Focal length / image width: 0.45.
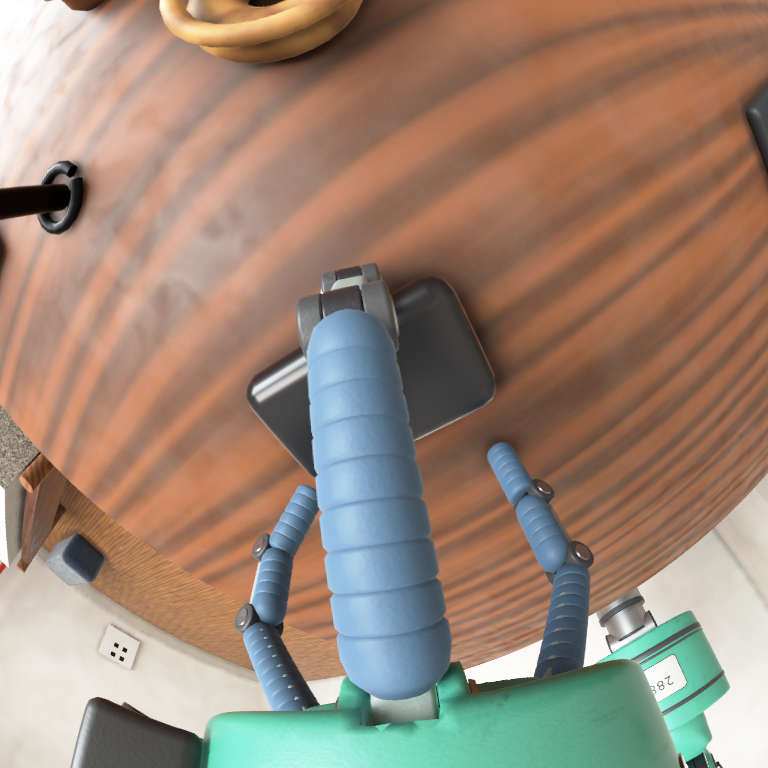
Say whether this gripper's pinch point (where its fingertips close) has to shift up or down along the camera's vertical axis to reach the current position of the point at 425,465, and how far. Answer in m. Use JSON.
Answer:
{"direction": "down", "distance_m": 0.028}

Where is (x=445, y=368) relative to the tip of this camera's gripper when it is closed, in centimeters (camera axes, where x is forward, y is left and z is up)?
(-2.9, -2.5, 2.7)

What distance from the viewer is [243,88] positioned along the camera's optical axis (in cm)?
10.4

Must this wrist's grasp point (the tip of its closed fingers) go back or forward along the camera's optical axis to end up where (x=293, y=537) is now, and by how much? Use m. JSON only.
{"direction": "back", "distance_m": 0.021}

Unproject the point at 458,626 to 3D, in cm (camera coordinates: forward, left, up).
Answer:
(31.7, -8.4, -27.4)

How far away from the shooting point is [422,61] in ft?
0.339

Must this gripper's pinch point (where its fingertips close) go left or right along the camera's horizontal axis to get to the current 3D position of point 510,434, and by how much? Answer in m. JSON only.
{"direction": "right", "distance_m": 0.073}

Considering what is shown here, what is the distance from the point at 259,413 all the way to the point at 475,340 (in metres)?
0.104

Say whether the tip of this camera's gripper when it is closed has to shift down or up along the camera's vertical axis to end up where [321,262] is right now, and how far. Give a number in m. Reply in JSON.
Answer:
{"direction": "up", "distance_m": 0.075}

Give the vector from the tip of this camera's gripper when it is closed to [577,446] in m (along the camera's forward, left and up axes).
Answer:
(0.026, -0.127, -0.021)

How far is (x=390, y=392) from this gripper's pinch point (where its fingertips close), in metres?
0.125

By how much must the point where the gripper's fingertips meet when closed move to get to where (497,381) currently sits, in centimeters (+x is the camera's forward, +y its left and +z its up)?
(0.1, -5.9, 2.2)

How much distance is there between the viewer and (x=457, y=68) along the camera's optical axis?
10.5 cm

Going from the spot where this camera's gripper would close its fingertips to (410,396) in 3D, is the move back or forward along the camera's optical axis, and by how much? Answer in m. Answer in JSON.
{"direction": "back", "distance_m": 0.023}

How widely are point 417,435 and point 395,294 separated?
0.219 ft

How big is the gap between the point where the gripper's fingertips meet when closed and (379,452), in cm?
12.9

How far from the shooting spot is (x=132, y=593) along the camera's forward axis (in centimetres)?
170.7

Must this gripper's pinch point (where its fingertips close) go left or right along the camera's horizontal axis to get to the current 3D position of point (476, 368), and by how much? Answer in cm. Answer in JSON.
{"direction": "right", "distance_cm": 3.9}

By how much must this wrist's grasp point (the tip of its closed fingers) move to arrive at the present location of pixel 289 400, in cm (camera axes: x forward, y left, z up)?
(-2.5, 4.4, 1.3)
